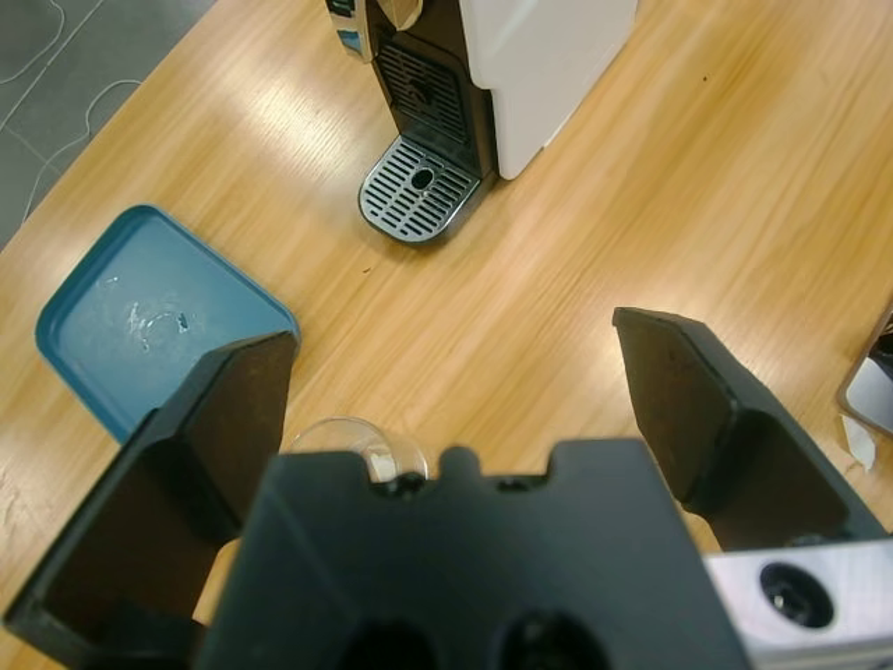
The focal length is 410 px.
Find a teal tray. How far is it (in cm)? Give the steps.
Position in the image: (140, 328)
Edge pixels: (77, 394), (226, 261)
Size in the image = sqrt((226 - 77)**2 + (394 - 261)**2) = 200 px
True size ~ 17.5 cm
Depth = focal length * true size / size in the image = 410 * 17.5 / 200 = 35.9 cm
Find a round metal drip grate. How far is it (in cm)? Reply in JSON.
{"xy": [416, 189], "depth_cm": 32.5}
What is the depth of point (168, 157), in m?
0.408
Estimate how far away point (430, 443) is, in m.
0.305
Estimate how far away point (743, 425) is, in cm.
7.3
